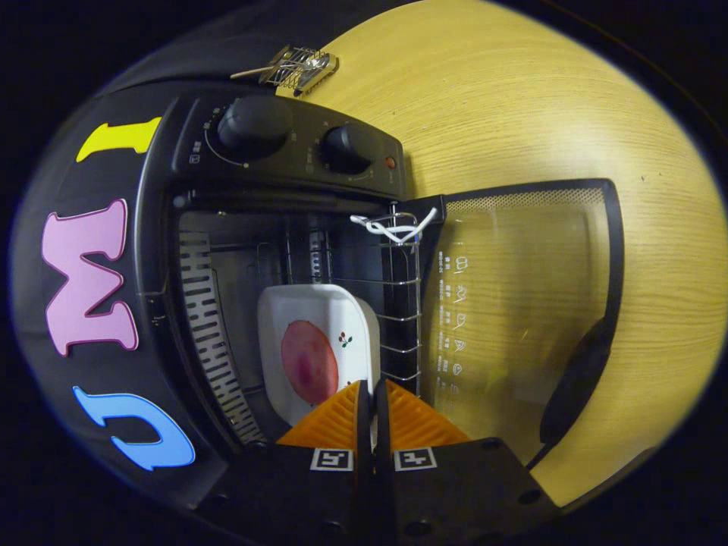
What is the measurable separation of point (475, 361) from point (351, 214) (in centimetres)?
16.7

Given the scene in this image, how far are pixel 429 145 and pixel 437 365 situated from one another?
22.9cm

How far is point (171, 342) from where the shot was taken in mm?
88

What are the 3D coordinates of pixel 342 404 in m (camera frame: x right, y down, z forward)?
(-0.012, 0.077, 0.111)

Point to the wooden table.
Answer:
(528,114)

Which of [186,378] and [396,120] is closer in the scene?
[186,378]

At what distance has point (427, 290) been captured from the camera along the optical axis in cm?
20.9

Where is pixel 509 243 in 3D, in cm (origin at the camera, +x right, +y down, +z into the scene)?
(10.4, -2.6, 15.6)

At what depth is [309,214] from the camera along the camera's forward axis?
0.479ft

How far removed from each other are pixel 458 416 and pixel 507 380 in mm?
76

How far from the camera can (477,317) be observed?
17.9 cm

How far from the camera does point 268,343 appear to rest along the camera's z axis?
0.781 ft

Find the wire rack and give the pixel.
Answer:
(402, 303)

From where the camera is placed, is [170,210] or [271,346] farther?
[271,346]

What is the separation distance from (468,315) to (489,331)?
0.076 ft

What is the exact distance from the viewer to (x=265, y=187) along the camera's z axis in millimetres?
115

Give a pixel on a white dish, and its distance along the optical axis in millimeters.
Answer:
[317, 311], 188 millimeters

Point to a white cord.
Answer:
(394,226)

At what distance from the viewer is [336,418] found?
0.097 m

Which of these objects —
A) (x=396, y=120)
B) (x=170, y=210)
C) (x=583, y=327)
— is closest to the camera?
(x=170, y=210)

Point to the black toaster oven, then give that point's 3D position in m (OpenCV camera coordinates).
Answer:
(294,152), at (-0.039, -0.077, 0.120)

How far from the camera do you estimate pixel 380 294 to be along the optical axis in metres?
0.197
